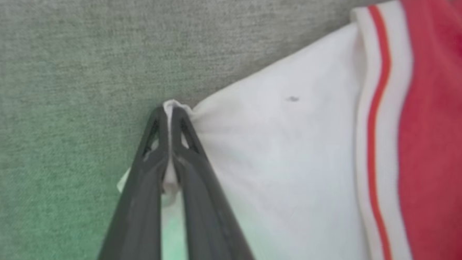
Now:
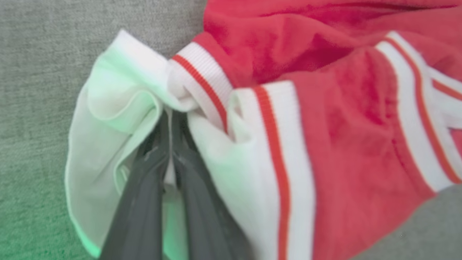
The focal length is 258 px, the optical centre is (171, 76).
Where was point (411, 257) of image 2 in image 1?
out of view
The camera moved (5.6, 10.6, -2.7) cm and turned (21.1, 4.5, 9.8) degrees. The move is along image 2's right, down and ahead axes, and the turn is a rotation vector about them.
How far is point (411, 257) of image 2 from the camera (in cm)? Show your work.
Same point in image 1: out of view, so can't triangulate
Depth by eye: about 12.5 cm
